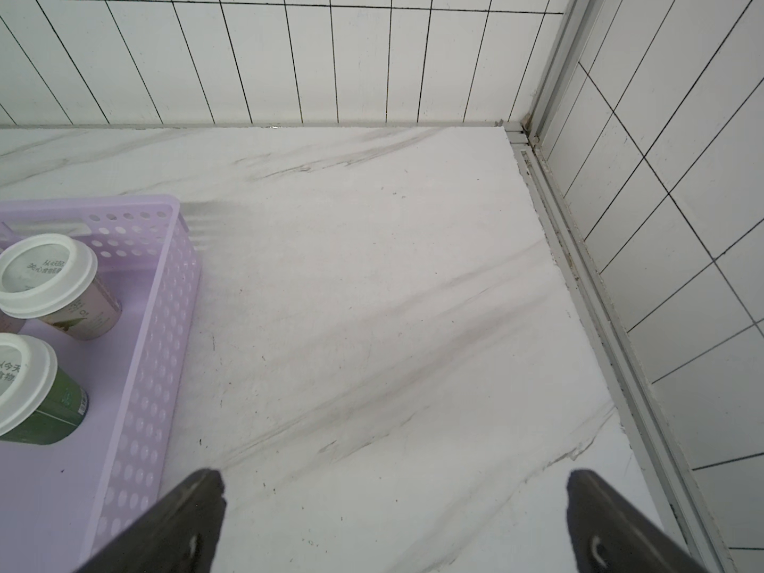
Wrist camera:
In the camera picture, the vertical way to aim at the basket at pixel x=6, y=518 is down.
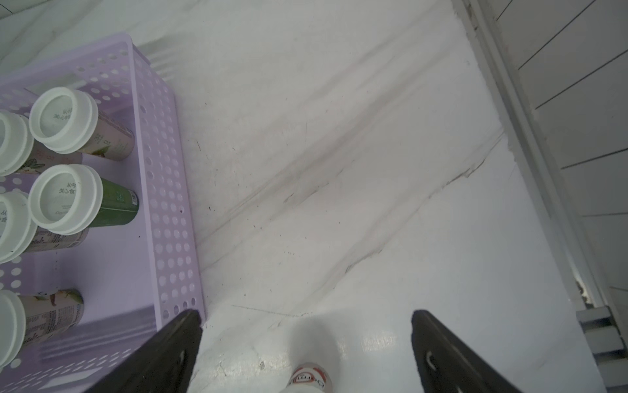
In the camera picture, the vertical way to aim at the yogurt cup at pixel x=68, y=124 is up.
